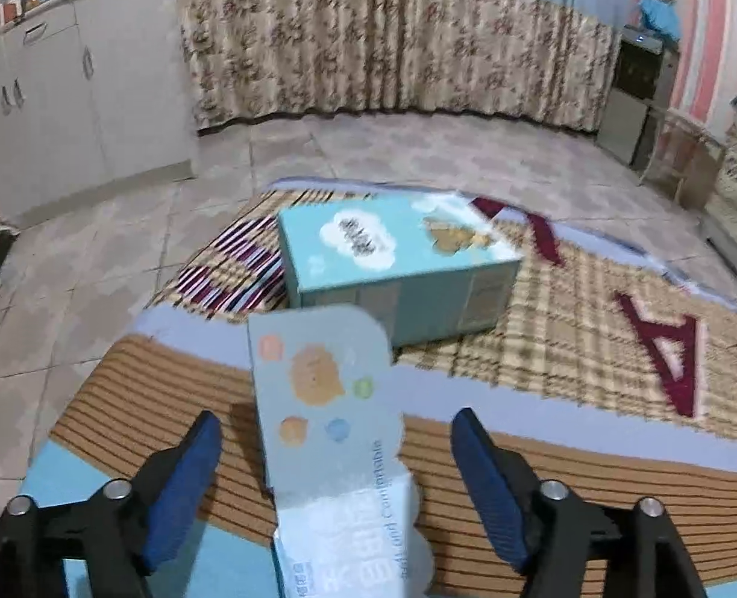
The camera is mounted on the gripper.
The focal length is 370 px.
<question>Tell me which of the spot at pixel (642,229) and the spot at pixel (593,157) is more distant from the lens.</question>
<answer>The spot at pixel (593,157) is further away.</answer>
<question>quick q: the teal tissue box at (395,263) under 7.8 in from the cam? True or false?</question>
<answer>true</answer>
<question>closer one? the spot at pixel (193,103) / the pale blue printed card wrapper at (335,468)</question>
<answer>the pale blue printed card wrapper at (335,468)</answer>
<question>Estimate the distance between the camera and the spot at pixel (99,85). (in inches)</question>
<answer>About 36.1 in.</answer>
